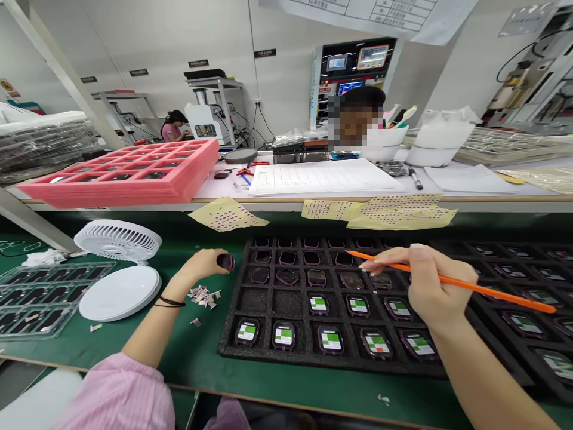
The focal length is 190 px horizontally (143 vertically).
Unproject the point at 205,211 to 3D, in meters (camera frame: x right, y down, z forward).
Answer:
(-0.188, -0.011, 0.419)

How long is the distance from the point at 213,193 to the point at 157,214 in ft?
3.10

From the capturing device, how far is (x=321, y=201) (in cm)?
38.8

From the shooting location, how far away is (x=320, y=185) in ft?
1.35

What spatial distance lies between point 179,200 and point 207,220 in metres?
0.11

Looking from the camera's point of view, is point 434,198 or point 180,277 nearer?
point 180,277

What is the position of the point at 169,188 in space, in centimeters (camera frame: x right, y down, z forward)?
(-20.9, -6.3, 31.6)

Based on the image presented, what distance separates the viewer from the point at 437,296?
0.603ft

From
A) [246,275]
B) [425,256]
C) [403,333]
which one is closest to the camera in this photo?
[425,256]

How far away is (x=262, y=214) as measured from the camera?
28.45 inches

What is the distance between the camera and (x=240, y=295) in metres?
0.40

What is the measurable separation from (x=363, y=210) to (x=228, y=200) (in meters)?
0.28

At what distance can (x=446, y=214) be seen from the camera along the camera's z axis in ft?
1.33

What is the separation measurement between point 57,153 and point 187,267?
74.6 centimetres

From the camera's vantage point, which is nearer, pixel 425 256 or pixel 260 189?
pixel 425 256

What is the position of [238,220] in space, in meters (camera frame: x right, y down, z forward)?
(-0.115, 0.016, 0.437)

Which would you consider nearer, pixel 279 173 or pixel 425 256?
pixel 425 256

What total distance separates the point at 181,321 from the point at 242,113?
3399mm

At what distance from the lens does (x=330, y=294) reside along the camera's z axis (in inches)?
15.98

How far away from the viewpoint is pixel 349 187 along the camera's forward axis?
1.303 feet

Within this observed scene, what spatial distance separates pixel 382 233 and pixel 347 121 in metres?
0.65

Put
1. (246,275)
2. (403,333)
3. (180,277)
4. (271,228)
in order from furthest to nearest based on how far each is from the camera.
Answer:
(271,228), (246,275), (403,333), (180,277)

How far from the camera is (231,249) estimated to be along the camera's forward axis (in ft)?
3.02
